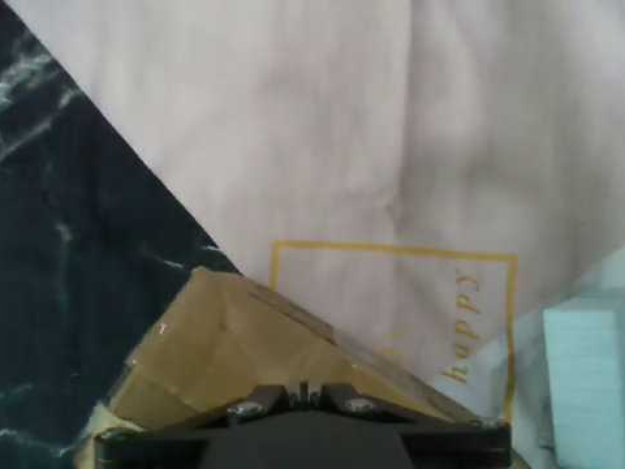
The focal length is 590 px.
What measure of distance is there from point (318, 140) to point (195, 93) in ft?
0.310

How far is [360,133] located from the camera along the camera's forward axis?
419 millimetres

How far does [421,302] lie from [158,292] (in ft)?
0.611

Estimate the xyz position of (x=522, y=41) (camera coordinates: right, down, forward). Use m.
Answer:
(0.149, -0.137, 0.418)

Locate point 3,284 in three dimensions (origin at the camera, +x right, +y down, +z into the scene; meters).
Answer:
(-0.220, 0.036, 0.422)

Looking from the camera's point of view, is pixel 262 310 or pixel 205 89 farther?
pixel 205 89

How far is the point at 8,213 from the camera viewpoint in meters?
0.423

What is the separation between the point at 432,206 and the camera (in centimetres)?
41.5

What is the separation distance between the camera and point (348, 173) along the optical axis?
0.418 m

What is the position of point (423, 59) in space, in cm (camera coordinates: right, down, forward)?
(7.9, -12.5, 41.9)

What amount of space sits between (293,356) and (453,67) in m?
0.253

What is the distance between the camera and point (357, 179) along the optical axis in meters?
0.417

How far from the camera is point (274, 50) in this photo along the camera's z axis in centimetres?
42.3

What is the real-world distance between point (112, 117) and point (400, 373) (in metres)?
0.270

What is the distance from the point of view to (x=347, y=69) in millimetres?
421

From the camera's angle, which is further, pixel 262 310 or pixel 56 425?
pixel 56 425

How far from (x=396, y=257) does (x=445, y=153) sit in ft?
0.268

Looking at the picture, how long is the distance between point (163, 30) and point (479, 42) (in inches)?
8.94

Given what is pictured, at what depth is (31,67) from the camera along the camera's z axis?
1.404 feet

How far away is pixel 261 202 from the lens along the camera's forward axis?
0.420 metres
